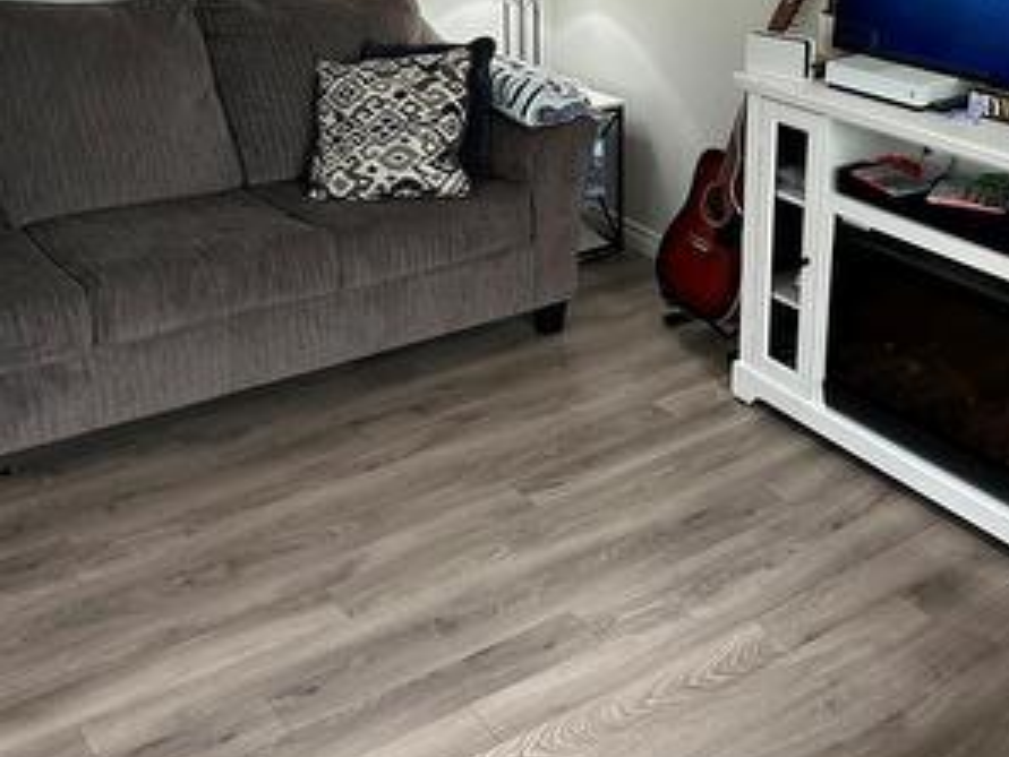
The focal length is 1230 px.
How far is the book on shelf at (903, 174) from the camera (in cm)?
280.6
